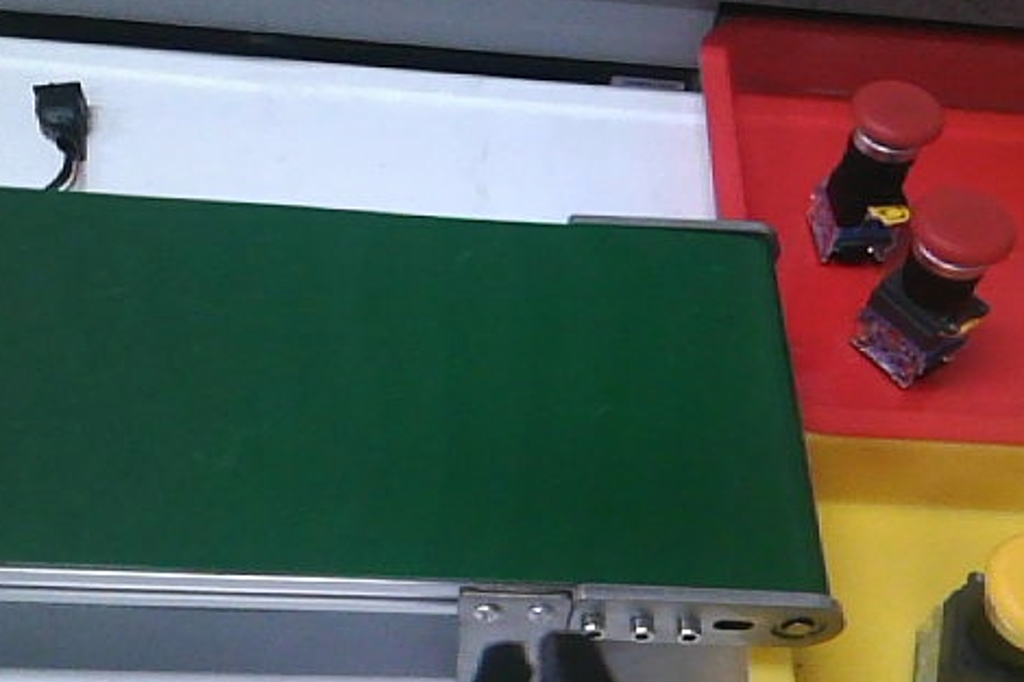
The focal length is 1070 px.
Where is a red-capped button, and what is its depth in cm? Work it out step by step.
Location: (894, 112)
Endpoints: (855, 115), (942, 115)
Size in pixels = 942 - 855 = 87 px
True size: about 3.5 cm
Distance from the camera = focal length * true size / size in pixels = 1070 * 3.5 / 87 = 43.0 cm
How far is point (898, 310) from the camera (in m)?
0.426
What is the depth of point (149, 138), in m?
0.507
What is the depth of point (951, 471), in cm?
40.4
